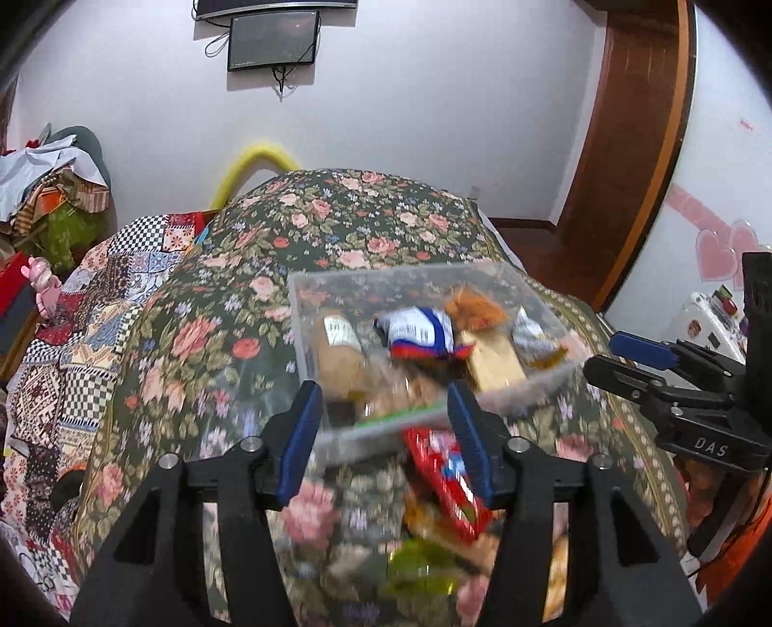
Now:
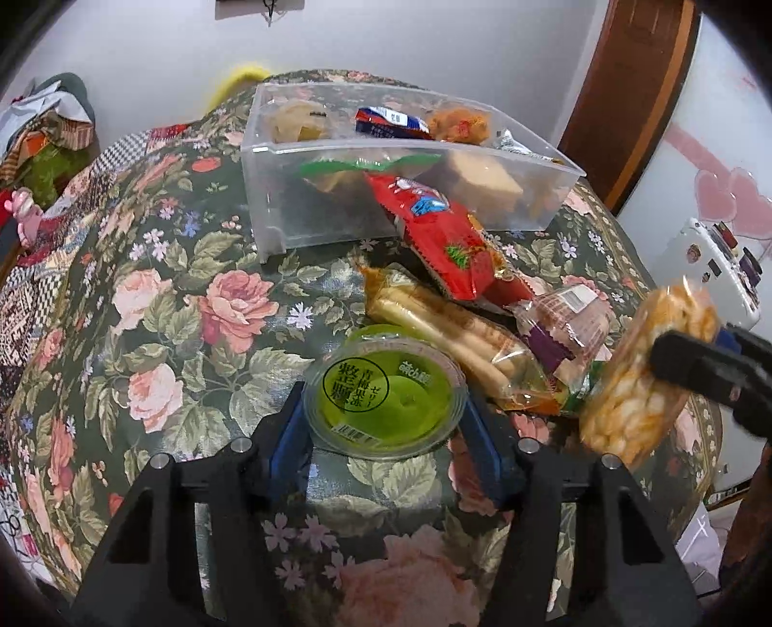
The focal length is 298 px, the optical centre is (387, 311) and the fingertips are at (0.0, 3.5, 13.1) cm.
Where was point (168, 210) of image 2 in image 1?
[222, 406]
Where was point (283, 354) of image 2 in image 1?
[351, 546]
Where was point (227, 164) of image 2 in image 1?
[265, 348]
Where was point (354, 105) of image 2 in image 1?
[384, 310]
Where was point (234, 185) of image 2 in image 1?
[278, 381]
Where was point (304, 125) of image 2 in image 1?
[352, 387]
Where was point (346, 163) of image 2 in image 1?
[388, 419]
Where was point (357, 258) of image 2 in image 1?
[395, 469]
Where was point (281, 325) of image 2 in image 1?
[346, 527]
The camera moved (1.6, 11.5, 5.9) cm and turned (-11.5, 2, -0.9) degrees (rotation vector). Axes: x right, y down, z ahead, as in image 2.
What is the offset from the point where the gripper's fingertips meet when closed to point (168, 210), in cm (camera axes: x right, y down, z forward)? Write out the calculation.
Same point in image 1: (222, 406)
Lens distortion: too large to triangulate
Depth: about 17.7 cm
Right of the camera: about -17.3 cm
Down from the camera: about -8.0 cm
From the fingertips = (right, down, depth) - fingertips = (-17.3, -8.0, 17.7) - (0.0, 3.5, 13.1) = (-17.3, -11.5, 4.6) cm
Between the fingers? no
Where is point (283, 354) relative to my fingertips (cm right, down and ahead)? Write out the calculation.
Same point in image 1: (351, 546)
Lens distortion: too large to triangulate
Depth: about 13.7 cm
Right of the camera: about -5.0 cm
Down from the camera: about 2.1 cm
From the fingertips = (right, down, depth) - fingertips = (-5.0, 2.1, 13.7) - (0.0, 3.5, 13.1) = (-5.0, -1.4, 0.6) cm
Between the fingers? maybe
